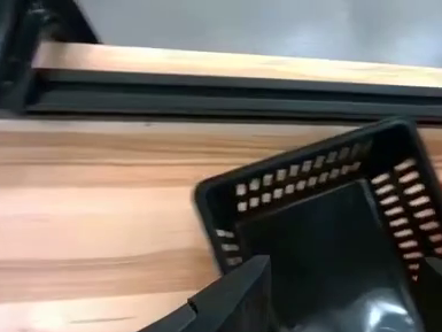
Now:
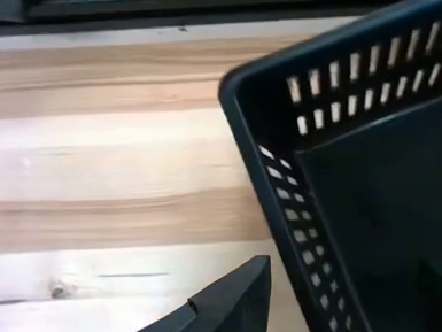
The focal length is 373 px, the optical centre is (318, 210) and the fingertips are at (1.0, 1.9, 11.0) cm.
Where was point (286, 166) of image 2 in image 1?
[231, 236]
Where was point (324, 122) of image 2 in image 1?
[258, 203]
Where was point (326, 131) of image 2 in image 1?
[259, 208]
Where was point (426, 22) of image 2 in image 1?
[327, 152]
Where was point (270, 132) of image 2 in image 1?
[220, 214]
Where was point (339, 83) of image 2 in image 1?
[269, 183]
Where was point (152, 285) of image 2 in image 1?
[114, 328]
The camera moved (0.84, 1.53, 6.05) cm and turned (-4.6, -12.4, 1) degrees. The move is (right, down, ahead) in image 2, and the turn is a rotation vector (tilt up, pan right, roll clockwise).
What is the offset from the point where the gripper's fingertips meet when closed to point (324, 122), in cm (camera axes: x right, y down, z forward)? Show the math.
Same point in image 1: (258, 203)
Lens distortion: small
Corrected for the turn = (258, 203) rotated by (4.6, 12.4, -1) degrees = (339, 173)
Disparity in y = 173 - 122 = 51 px
Pixels from centre = 173 - 210 = -37 px
Depth = (focal length * move down - pixels from centre * move ahead) / disparity = (373 * 1.53 - (-37) * 6.05) / 51 = (570.69 - (-223.85)) / 51 = 794.54 / 51 = 15.6 cm
Right of the camera = (x - centre x) * depth / focal length = (324 - 318) * 15.6 / 373 = 0.3 cm
Down from the camera = (y - centre y) * depth / focal length = (122 - 210) * 15.6 / 373 = -3.7 cm
Offset = (right, down, depth) - fingertips = (0.3, -3.7, 15.6) - (1.0, 1.9, 11.0) = (-0.7, -5.6, 4.6) cm
Is that point where the fingertips would close? no
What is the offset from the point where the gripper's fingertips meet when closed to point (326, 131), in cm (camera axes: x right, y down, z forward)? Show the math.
Same point in image 1: (259, 208)
Lens distortion: small
Corrected for the turn = (259, 208) rotated by (4.6, 12.4, -1) degrees = (340, 178)
Disparity in y = 178 - 131 = 47 px
Pixels from centre = 178 - 210 = -32 px
Depth = (focal length * move down - pixels from centre * move ahead) / disparity = (373 * 1.53 - (-32) * 6.05) / 47 = (570.69 - (-193.6)) / 47 = 764.29 / 47 = 16.3 cm
Right of the camera = (x - centre x) * depth / focal length = (326 - 318) * 16.3 / 373 = 0.3 cm
Down from the camera = (y - centre y) * depth / focal length = (131 - 210) * 16.3 / 373 = -3.5 cm
Offset = (right, down, depth) - fingertips = (0.3, -3.5, 16.3) - (1.0, 1.9, 11.0) = (-0.7, -5.4, 5.3) cm
Is that point where the fingertips would close? no
